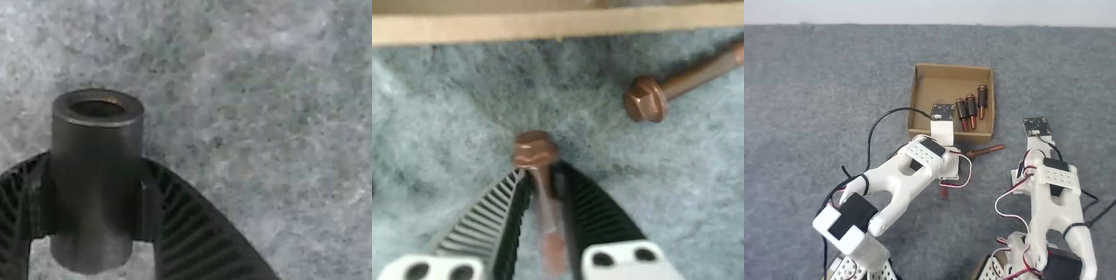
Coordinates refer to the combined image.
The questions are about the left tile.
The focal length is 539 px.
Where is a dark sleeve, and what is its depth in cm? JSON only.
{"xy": [94, 156], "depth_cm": 10.7}
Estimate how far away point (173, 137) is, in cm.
13.0
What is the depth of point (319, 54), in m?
0.125
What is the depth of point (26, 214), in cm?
10.7
